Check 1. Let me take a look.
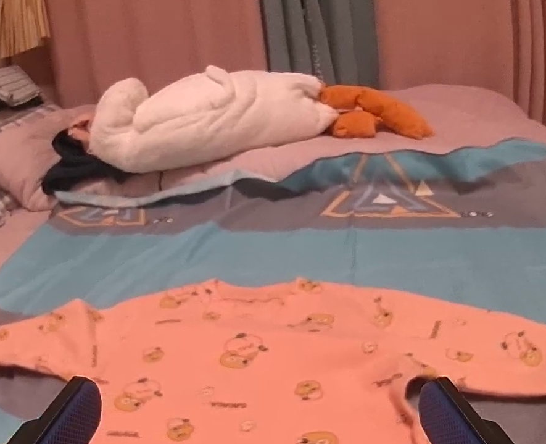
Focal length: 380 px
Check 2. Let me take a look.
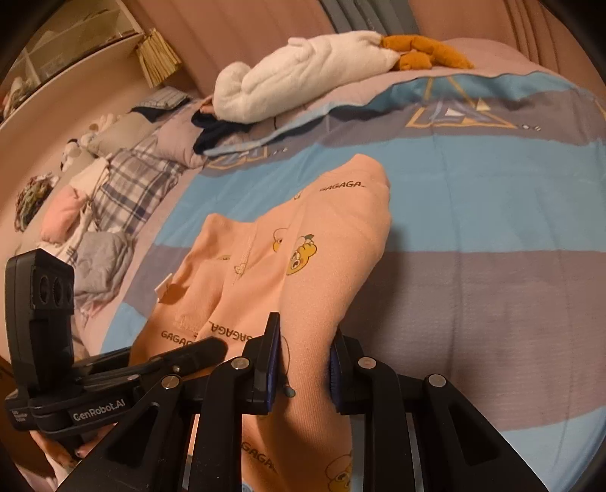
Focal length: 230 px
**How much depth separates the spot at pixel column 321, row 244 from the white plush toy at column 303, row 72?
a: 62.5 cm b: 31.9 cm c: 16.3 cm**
b

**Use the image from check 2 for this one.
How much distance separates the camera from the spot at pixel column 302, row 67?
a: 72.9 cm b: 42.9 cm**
b

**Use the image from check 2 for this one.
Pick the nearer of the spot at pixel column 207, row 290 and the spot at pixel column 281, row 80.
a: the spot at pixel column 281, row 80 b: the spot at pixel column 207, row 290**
b

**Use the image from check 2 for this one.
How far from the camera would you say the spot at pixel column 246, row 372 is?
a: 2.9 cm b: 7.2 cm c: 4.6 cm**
b

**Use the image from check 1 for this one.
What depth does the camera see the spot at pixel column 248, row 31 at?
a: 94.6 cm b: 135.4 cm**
b

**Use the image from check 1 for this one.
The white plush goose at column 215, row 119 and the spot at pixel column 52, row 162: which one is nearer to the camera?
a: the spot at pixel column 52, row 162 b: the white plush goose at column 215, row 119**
b

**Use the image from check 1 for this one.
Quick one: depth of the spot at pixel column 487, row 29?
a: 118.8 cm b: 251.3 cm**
a

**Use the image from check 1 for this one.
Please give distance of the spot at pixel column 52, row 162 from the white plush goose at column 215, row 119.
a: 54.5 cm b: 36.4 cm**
a

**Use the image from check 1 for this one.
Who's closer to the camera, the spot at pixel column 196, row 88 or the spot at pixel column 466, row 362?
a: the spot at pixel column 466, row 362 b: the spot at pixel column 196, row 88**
a

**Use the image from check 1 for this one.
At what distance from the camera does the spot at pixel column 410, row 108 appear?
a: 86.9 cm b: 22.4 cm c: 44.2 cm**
a

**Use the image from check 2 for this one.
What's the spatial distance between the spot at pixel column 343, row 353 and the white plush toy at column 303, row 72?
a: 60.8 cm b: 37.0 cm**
a

